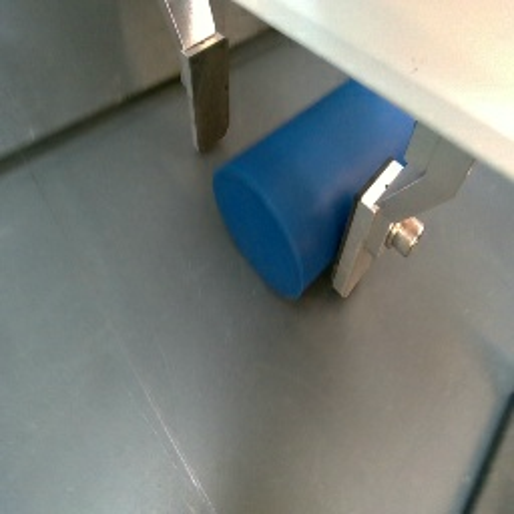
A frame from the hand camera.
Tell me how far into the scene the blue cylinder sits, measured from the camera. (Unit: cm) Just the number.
11
